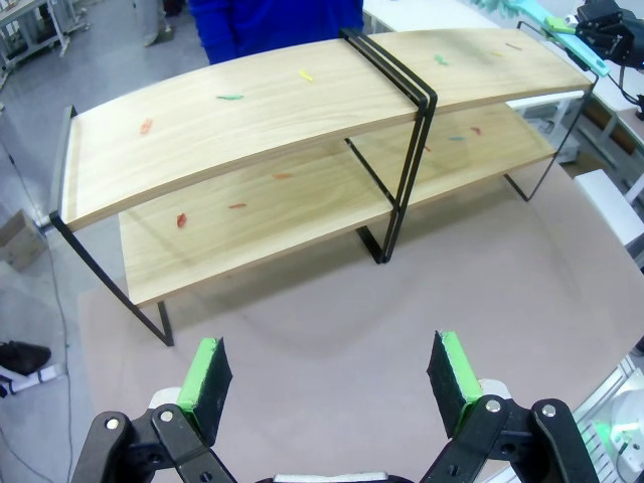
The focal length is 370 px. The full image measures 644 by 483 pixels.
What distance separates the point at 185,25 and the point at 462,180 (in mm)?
3118

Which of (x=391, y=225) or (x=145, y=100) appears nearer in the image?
(x=145, y=100)

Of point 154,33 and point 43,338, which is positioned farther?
point 154,33

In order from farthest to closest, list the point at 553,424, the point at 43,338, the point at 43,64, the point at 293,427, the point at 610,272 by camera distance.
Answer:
the point at 43,64
the point at 43,338
the point at 610,272
the point at 293,427
the point at 553,424

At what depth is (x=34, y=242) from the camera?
4.615 feet

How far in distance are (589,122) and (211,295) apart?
2.838 meters

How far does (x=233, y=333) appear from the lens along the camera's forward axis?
0.597 m

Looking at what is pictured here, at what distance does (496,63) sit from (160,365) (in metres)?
0.730

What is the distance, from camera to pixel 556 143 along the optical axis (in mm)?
1734

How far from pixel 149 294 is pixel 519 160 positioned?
0.663 metres

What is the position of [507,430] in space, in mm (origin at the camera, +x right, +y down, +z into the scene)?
(51, 50, 82)

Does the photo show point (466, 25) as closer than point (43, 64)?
Yes

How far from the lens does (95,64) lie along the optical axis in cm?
239.1

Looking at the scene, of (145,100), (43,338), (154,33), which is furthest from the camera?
(154,33)

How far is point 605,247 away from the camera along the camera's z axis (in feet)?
2.283

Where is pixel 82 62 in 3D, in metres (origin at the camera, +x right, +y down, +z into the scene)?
(-2.120, -1.626, 2.437)

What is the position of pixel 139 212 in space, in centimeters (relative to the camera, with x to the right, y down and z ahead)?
(-29.0, -5.4, 53.1)

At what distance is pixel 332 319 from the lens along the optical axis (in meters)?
0.613

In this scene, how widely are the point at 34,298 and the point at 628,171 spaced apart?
364.4 centimetres

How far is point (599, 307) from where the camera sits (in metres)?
0.617

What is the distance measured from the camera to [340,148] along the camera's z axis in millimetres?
610

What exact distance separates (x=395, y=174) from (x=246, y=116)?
284mm

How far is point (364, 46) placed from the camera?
0.437m
